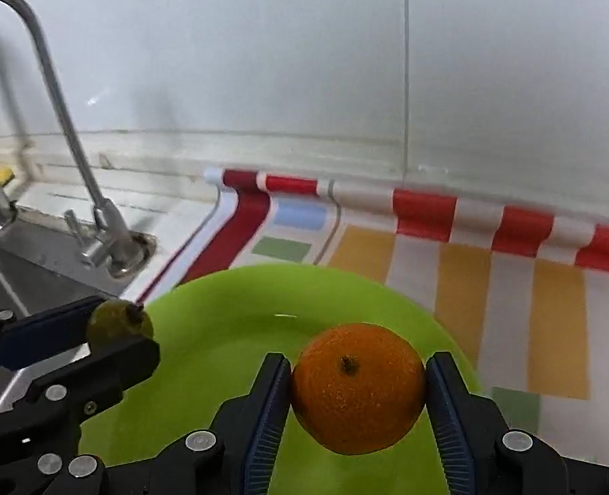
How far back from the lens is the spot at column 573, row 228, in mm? 227 mm
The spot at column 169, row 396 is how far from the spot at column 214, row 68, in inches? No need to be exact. 9 in
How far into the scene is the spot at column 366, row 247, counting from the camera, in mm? 291 mm
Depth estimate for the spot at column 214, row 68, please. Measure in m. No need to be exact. 0.29 m
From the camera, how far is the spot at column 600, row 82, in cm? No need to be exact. 18 cm
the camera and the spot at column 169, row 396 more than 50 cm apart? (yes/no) no
